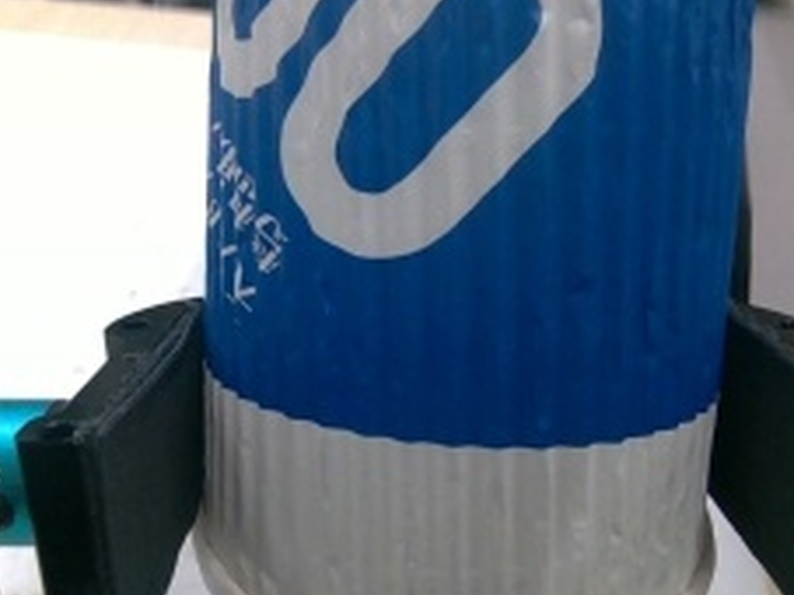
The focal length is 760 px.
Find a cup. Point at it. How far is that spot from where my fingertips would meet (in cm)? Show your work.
Where the fingertips would meet: pixel (449, 392), depth ≈ 11.4 cm
Cup: pixel (466, 239), depth ≈ 6.9 cm
Forward = object depth - fingertip depth = 6.9 - 11.4 = -4.5 cm
Right of the fingertips ≈ -0.2 cm
Down from the fingertips ≈ -1.7 cm
Distance = √(forward² + right² + down²) = √((-4.5)² + (-0.2)² + (-1.7)²) = 4.8 cm
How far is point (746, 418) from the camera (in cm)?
8.9
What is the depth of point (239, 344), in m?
0.081
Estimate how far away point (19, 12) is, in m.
0.502
